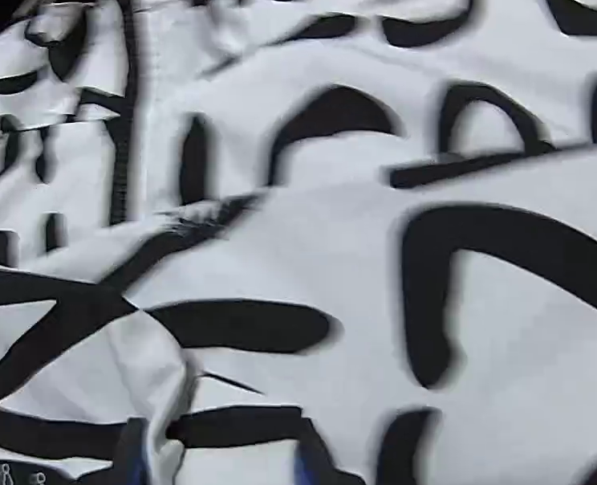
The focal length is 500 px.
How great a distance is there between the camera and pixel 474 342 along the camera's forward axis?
114mm

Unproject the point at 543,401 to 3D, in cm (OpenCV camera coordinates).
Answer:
(6.1, 3.6, 10.3)

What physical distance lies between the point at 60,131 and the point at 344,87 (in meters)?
0.130

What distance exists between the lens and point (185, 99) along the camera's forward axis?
0.189 m

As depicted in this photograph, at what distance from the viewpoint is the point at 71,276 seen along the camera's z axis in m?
0.151

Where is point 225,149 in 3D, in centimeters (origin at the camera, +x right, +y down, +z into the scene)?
(-2.5, -3.4, 17.2)

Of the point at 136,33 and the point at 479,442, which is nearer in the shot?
the point at 479,442

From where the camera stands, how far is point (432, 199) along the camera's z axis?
0.446ft

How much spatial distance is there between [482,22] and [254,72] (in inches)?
3.64

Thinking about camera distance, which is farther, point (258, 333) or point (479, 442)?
point (258, 333)

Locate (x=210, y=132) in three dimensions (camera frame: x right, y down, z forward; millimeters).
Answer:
(-32, -42, 178)

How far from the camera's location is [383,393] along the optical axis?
0.113 metres

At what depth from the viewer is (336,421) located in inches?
4.39

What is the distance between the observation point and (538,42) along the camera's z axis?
0.155 metres

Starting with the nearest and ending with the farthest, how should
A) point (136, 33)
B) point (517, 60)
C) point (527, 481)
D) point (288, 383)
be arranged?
1. point (527, 481)
2. point (288, 383)
3. point (517, 60)
4. point (136, 33)

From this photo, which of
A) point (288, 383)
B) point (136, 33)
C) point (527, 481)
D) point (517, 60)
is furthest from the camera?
point (136, 33)

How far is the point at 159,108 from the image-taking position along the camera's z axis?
19.2 cm

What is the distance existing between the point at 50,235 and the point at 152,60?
92mm

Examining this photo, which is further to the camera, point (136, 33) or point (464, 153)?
point (136, 33)

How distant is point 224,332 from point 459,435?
0.066m

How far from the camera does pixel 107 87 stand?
20.9 centimetres

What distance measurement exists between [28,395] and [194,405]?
0.201 feet

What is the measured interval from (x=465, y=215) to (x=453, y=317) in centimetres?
3.0
